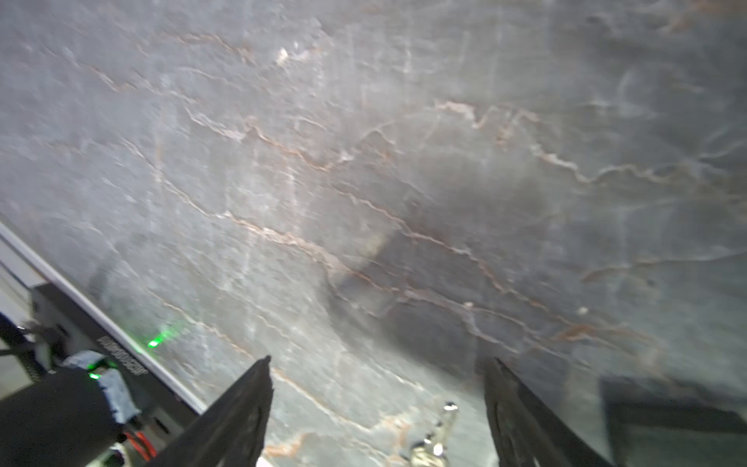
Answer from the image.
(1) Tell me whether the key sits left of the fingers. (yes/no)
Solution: no
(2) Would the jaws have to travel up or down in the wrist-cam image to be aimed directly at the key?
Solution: down
